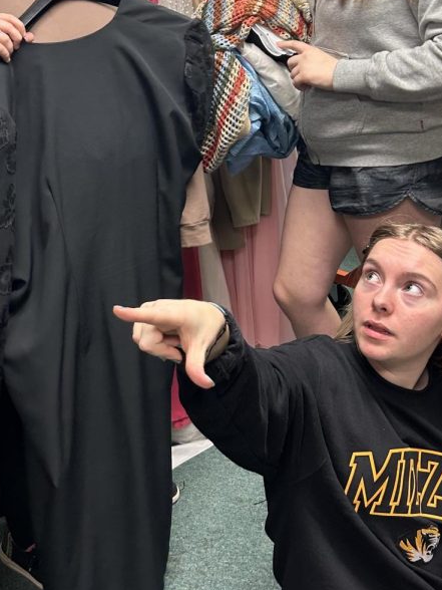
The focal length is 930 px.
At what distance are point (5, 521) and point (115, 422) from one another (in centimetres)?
45

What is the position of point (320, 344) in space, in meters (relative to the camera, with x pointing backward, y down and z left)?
(-1.44, 0.07, -0.15)

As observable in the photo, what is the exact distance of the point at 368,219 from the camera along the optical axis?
6.05 ft

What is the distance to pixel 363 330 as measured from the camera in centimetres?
142

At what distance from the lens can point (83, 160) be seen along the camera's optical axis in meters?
1.67

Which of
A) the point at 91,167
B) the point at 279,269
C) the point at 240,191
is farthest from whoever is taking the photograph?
the point at 240,191

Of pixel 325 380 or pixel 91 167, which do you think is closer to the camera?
pixel 325 380

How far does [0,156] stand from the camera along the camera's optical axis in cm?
157

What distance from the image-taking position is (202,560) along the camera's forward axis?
79.8 inches

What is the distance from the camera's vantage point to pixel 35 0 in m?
1.68

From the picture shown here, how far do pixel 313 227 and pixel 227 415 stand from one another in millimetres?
857

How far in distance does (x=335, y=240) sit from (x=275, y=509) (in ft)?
2.28

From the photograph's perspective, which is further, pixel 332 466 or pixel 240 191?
pixel 240 191

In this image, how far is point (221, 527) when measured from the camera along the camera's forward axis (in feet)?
7.02

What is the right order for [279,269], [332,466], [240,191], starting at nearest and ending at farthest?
[332,466]
[279,269]
[240,191]

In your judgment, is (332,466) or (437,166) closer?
(332,466)

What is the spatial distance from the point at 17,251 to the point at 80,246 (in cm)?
12

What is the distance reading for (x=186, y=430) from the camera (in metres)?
2.53

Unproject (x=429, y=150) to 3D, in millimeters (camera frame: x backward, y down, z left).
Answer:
(-1814, -280, -399)

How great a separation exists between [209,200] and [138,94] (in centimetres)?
83

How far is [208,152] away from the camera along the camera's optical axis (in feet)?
6.66

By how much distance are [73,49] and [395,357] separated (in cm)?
79

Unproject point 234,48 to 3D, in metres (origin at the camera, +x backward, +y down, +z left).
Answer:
(-2.07, -0.55, -0.03)
